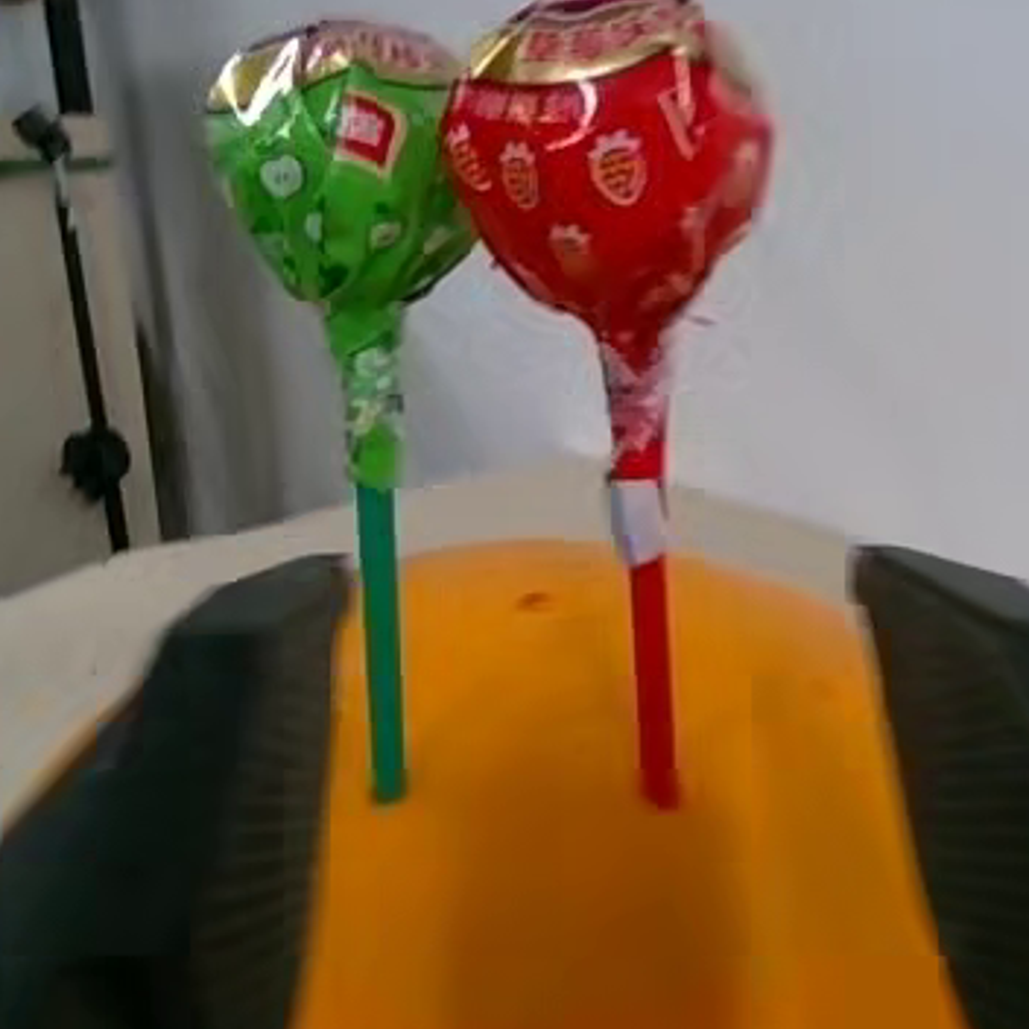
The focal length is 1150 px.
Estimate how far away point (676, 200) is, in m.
0.098
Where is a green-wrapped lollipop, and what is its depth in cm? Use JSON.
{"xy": [343, 168], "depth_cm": 10.4}
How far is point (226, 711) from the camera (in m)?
0.069
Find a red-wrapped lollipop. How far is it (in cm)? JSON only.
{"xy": [609, 135], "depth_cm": 9.7}
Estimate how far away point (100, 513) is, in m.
1.039
